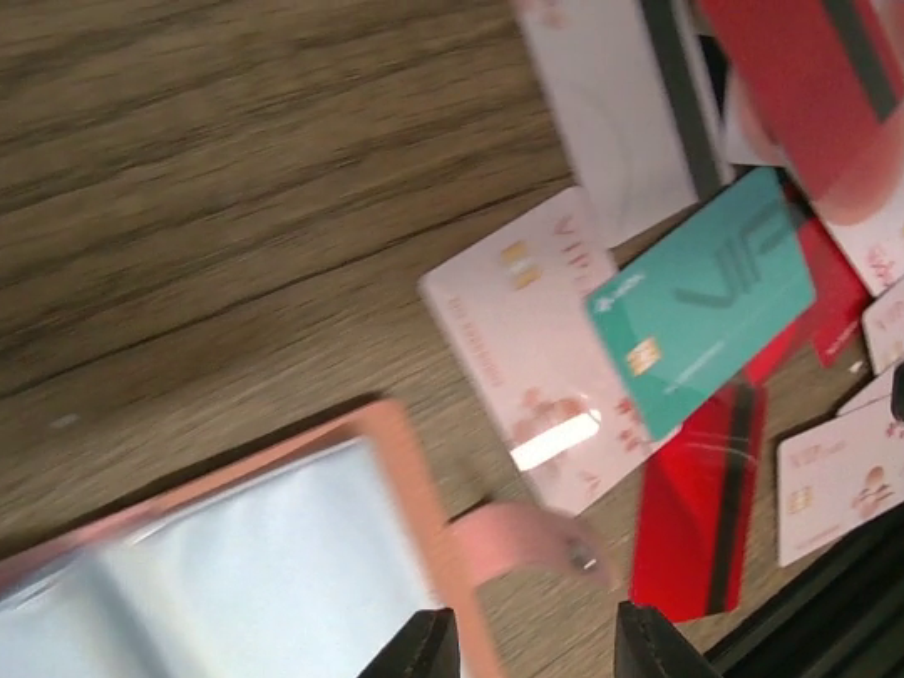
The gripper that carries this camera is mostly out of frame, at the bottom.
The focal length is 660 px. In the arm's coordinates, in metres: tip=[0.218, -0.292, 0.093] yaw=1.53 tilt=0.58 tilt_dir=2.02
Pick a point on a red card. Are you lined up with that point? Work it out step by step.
Red card: at (700, 476)
Where the gripper would land: (380, 502)
Offset right in the picture: about 0.114 m
Offset up in the picture: about -0.012 m, after correcting for the viewing angle (in raw pixels, the point is above the landing spot)
Picture right, in the arm's axes = (cos(yaw), sin(yaw)) = (cos(1.53), sin(1.53)) = (0.041, 0.999)
Picture up, in the arm's axes = (-sin(yaw), cos(yaw)) = (-0.999, 0.041)
Move = offset right * picture right + offset up * picture up = 0.114 * (0.041, 0.999) + (-0.012) * (-0.999, 0.041) = (0.017, 0.113) m
Goal = tip + move = (0.218, -0.292) + (0.017, 0.113) = (0.235, -0.179) m
Length of the move = sqrt(0.017^2 + 0.113^2) = 0.114 m
Lined up (within 0.02 m)? 0.114 >= 0.02, so no
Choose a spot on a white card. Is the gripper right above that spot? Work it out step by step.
White card: at (846, 469)
Where the gripper would land: (380, 502)
Offset right in the picture: about 0.191 m
Offset up in the picture: about -0.021 m, after correcting for the viewing angle (in raw pixels, the point is above the landing spot)
Picture right, in the arm's axes = (cos(yaw), sin(yaw)) = (cos(1.53), sin(1.53)) = (0.041, 0.999)
Picture up, in the arm's axes = (-sin(yaw), cos(yaw)) = (-0.999, 0.041)
Move = offset right * picture right + offset up * picture up = 0.191 * (0.041, 0.999) + (-0.021) * (-0.999, 0.041) = (0.029, 0.190) m
Goal = tip + move = (0.218, -0.292) + (0.029, 0.190) = (0.247, -0.102) m
Length of the move = sqrt(0.029^2 + 0.190^2) = 0.192 m
Lined up (within 0.02 m)? 0.192 >= 0.02, so no
